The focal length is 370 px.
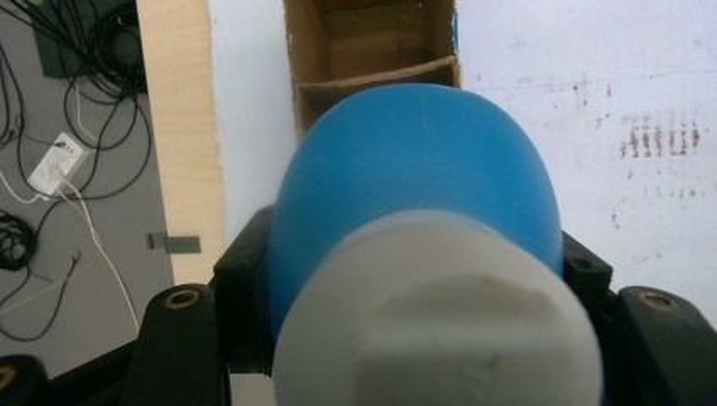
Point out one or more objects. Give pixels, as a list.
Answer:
- bottle [415, 178]
- white cap [435, 315]

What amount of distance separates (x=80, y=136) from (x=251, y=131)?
3.088 ft

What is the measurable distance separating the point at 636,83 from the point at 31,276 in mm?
1538

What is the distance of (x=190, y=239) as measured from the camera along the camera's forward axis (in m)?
0.43

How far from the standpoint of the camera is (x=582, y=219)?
14.78 inches

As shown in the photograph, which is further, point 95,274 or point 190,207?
point 95,274

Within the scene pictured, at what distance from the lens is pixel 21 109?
1.04 metres

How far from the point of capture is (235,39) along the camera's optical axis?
382 millimetres

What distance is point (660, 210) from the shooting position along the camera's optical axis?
36.7 cm

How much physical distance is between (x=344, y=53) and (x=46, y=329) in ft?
4.49

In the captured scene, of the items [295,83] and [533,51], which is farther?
[533,51]

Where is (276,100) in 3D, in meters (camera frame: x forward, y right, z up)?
(0.386, -0.085, 0.108)

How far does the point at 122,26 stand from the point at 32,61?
0.996 feet

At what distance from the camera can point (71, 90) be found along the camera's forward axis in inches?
40.14

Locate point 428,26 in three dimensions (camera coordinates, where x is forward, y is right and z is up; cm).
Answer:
(32.4, 6.3, 15.7)

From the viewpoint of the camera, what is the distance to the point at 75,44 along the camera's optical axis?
3.067ft

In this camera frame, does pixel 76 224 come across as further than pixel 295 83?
Yes

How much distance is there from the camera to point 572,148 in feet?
1.20
